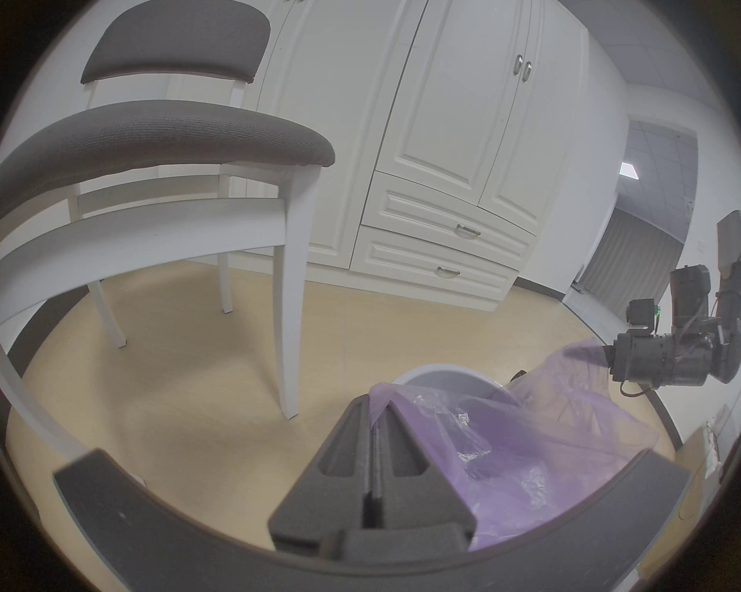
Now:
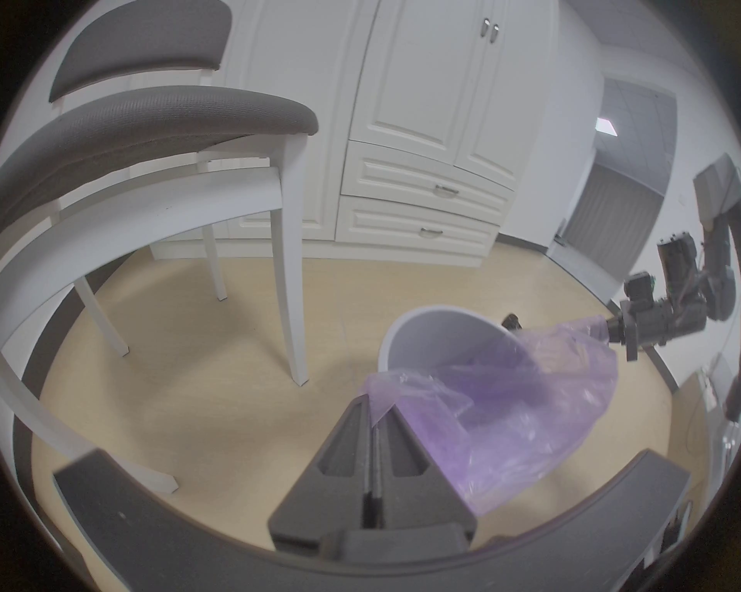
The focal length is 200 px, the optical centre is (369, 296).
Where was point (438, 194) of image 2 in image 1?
[459, 234]
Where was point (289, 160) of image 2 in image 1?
[297, 192]
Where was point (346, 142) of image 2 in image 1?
[372, 173]
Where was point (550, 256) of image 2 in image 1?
[566, 303]
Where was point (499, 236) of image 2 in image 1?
[517, 280]
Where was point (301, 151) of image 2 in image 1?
[313, 184]
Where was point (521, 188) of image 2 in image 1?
[542, 232]
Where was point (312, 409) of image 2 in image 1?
[297, 444]
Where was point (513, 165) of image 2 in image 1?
[537, 210]
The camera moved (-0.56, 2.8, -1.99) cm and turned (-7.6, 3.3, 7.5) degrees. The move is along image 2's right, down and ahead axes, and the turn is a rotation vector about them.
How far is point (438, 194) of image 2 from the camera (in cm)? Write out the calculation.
Match in image 1: (459, 234)
Lens distortion: too large to triangulate
Depth ≈ 69.7 cm
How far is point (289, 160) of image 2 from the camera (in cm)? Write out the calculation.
Match in image 1: (297, 192)
Lens distortion: too large to triangulate
Depth ≈ 14.7 cm
